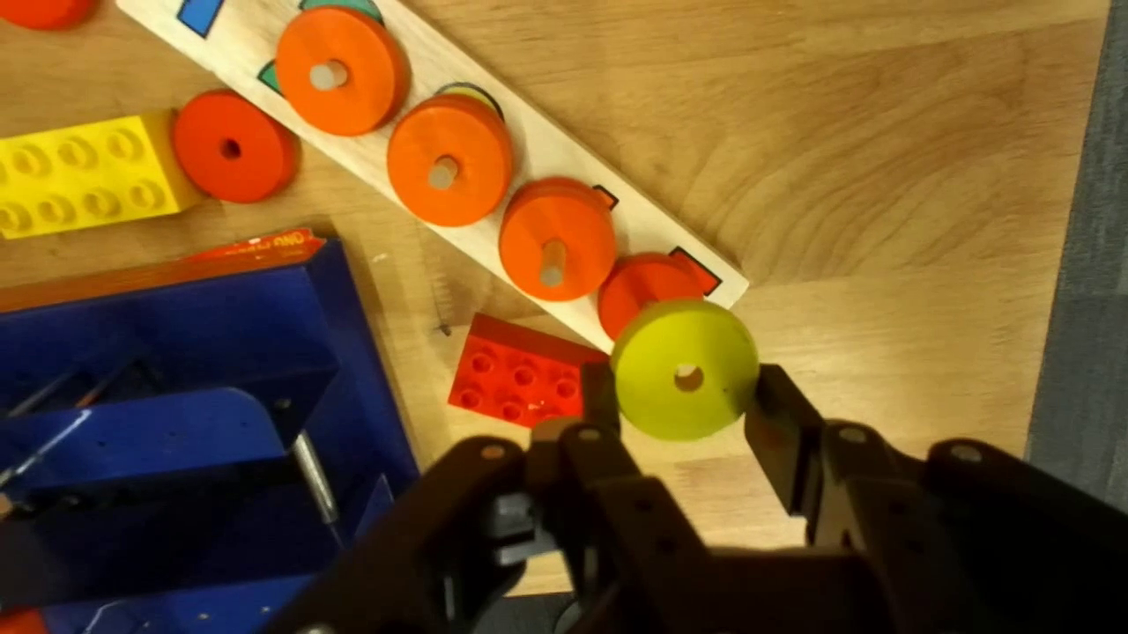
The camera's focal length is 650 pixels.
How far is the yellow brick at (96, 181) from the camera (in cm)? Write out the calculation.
Actual size ≈ 3.2 cm
Endpoints: (87, 124), (104, 224)
Size in the image = √((104 - 87)² + (224 - 124)²) = 101 px
Depth = focal length · actual size / size in the image = 650 · 3.2 / 101 = 20.6 cm
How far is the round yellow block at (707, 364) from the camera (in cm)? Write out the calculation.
Actual size ≈ 3.5 cm
Endpoints: (615, 383), (757, 354)
Size in the image = √((757 - 615)² + (383 - 354)²) = 145 px
Depth = focal length · actual size / size in the image = 650 · 3.5 / 145 = 15.7 cm
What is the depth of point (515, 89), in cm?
21.2
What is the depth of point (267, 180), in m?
0.219
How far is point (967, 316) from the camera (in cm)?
24.6
